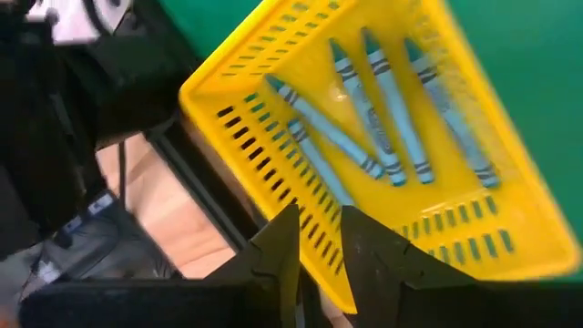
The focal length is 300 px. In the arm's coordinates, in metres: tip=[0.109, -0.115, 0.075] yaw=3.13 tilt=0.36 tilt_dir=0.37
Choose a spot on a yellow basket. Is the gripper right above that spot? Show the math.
Yellow basket: pixel (211, 84)
Going straight down, the gripper lands at: (355, 140)
Error right in the picture ≈ -0.067 m
Error up in the picture ≈ 0.036 m
Picture right, in the arm's axes = (cos(yaw), sin(yaw)) = (cos(3.13), sin(3.13)) = (-1.000, 0.012)
Picture up, in the arm's axes = (-sin(yaw), cos(yaw)) = (-0.012, -1.000)
Move = error right · picture right + error up · picture up = -0.067 · (-1.000, 0.012) + 0.036 · (-0.012, -1.000) = (0.067, -0.037) m
Target = tip + move = (0.109, -0.115) + (0.067, -0.037) = (0.176, -0.152) m
Length of the move = √(0.067² + (-0.037)²) = 0.077 m
Lined up (within 0.02 m)? 0.077 ≥ 0.02, so no
